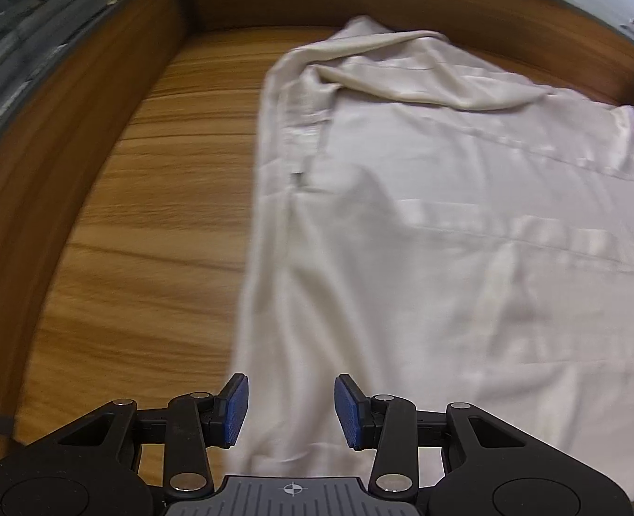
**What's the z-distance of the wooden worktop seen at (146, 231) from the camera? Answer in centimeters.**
Roughly 25.5 centimeters.

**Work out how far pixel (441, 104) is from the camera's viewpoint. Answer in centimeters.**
31.7 centimeters.

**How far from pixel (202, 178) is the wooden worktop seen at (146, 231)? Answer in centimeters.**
Roughly 6.4 centimeters.

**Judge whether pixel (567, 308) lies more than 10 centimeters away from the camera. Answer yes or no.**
Yes

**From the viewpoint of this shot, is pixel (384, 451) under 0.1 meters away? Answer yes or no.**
Yes

